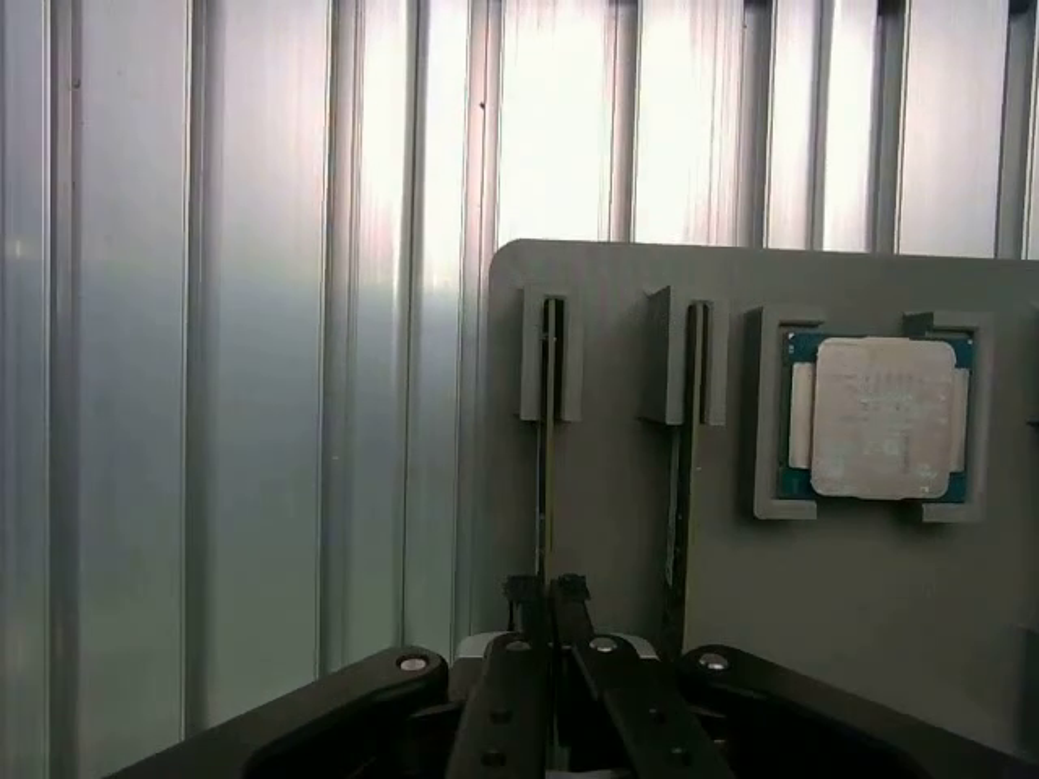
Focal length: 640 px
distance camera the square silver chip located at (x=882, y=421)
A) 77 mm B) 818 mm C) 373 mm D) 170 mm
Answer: D)
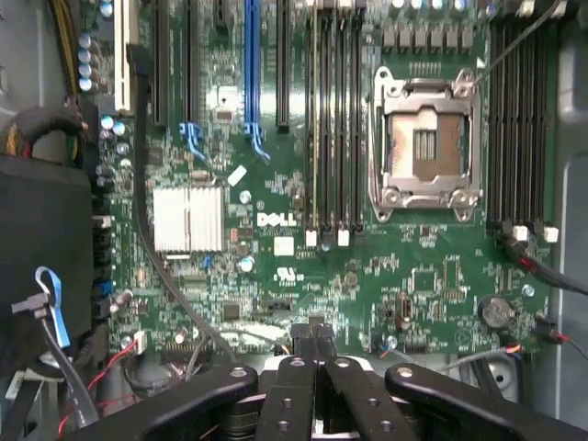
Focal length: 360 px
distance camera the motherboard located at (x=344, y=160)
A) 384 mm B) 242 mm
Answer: B)
